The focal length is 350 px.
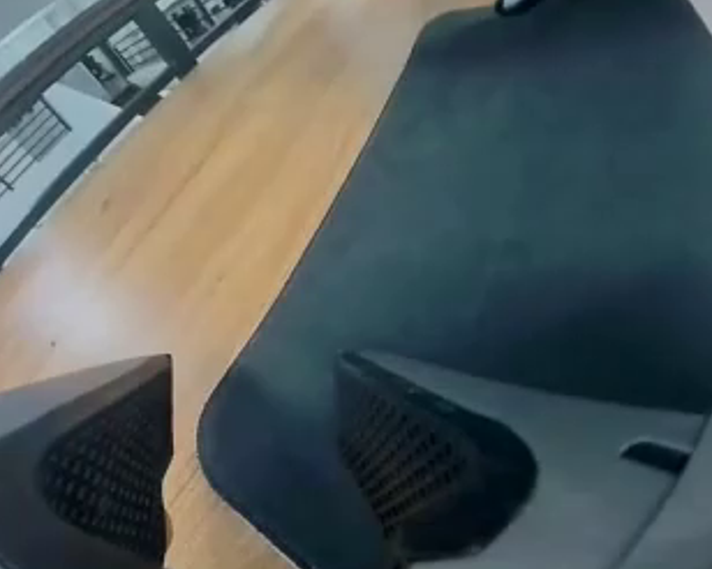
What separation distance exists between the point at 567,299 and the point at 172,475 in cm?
19.3

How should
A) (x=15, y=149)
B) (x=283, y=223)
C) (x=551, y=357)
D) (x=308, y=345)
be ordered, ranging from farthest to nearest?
1. (x=15, y=149)
2. (x=283, y=223)
3. (x=308, y=345)
4. (x=551, y=357)

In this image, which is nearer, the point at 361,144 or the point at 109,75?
the point at 361,144

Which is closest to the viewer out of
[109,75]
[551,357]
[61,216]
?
[551,357]

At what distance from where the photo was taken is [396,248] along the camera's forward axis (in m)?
0.187

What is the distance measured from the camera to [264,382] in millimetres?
170

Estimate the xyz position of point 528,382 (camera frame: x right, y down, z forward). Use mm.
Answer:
(65, 38, 136)

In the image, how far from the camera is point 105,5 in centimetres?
44.3

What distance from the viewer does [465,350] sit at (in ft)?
0.495

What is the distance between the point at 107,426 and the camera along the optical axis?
0.060m

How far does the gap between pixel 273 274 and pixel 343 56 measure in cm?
27.2

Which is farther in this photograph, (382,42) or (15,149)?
(15,149)

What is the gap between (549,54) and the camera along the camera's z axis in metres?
0.216

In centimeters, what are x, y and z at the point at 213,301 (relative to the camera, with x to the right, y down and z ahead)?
(-8.6, 1.4, 20.8)

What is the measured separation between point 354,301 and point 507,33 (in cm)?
25.6

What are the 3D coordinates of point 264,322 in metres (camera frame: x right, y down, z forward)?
(-0.048, 0.022, 0.189)

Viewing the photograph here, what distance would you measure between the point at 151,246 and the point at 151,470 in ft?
0.761

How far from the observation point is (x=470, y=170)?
0.196 m

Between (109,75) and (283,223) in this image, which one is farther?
(109,75)

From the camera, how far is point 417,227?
18.9cm

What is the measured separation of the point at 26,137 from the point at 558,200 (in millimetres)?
6575

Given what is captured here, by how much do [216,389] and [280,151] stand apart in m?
0.193

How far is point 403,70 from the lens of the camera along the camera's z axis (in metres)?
0.271
